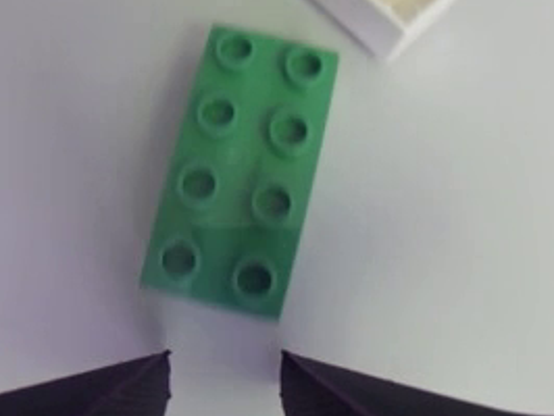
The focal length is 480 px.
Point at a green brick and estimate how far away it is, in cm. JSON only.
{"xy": [244, 169], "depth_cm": 10.0}
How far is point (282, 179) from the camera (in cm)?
10.0
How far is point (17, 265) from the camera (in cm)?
12.0
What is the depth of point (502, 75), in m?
0.121
